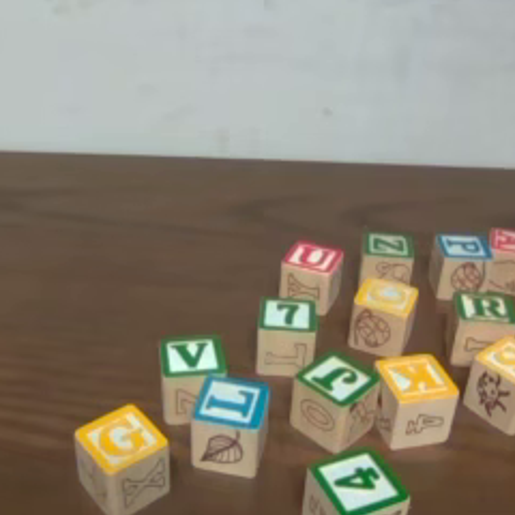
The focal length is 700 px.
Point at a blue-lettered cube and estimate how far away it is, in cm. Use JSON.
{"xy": [230, 408], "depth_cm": 30.5}
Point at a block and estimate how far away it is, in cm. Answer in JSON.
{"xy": [355, 507], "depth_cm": 26.1}
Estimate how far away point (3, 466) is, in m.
0.318
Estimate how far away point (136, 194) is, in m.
0.557
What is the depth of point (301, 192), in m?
0.558
